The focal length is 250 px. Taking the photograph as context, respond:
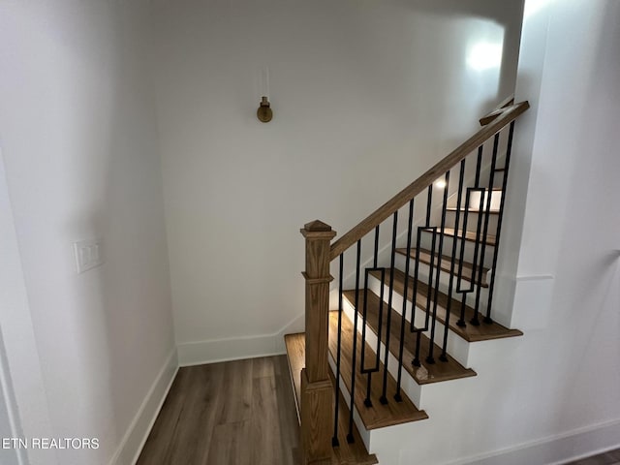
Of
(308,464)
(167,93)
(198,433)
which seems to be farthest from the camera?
(167,93)

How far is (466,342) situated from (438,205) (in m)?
1.39

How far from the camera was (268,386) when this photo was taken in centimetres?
185

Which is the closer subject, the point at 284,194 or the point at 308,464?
the point at 308,464

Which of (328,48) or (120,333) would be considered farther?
(328,48)

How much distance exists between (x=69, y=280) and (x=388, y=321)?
133cm

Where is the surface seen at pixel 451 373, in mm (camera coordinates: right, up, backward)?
(693, -688, -1244)

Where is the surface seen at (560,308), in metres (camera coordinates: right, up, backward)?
(1.30, -0.40, -1.33)

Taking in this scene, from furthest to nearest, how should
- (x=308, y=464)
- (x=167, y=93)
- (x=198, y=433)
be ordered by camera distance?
1. (x=167, y=93)
2. (x=198, y=433)
3. (x=308, y=464)

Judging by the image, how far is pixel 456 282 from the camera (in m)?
1.54

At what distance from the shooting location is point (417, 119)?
2.19m

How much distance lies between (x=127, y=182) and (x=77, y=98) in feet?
1.48

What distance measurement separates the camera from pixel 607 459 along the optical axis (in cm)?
154

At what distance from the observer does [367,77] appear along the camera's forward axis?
2051 millimetres

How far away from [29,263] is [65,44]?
826 millimetres

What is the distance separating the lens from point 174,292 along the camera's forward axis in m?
2.01

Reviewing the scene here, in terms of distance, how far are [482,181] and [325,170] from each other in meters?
1.51

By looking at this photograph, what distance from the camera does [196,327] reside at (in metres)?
2.07

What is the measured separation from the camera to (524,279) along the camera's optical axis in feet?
4.09

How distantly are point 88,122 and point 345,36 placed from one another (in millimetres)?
1832

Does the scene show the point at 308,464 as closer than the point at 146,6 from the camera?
Yes

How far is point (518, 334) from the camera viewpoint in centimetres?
127

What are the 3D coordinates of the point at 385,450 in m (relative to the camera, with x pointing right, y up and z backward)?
(0.35, -1.03, -1.20)
